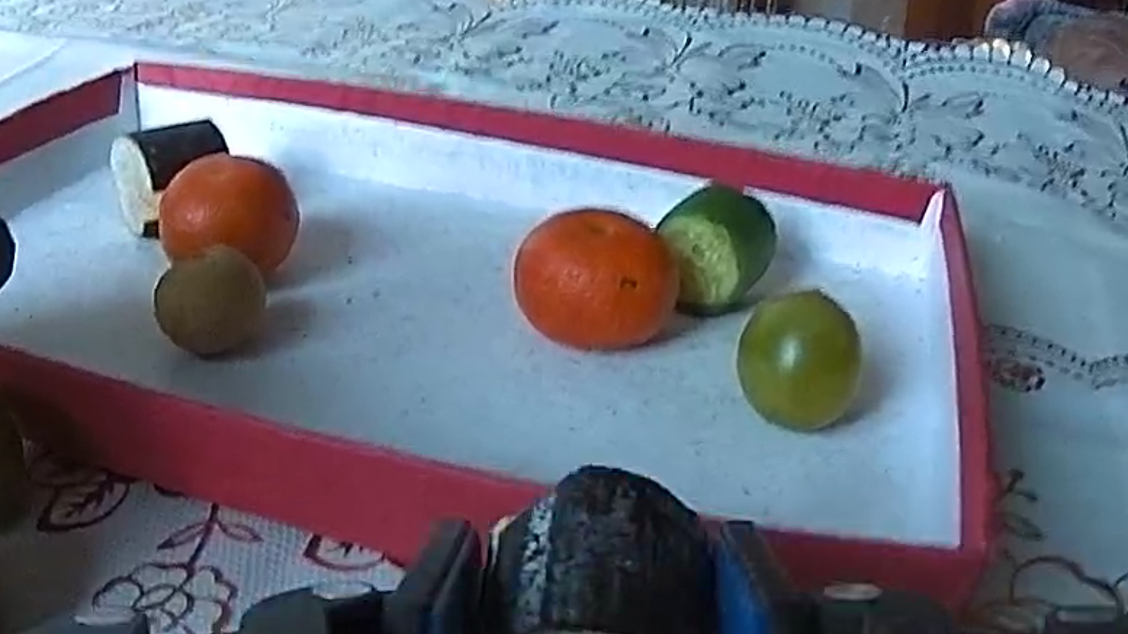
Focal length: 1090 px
Q1. If the camera image were flipped horizontally, on which side of the tan round fruit located at [211, 299] would the green fruit located at [800, 346] appear, left or right?
A1. Left.

Q2. Which side of the tan round fruit located at [211, 299] would I tap, right or left as seen in the image, to move it closer to the green fruit located at [800, 346]?
A2. Left.

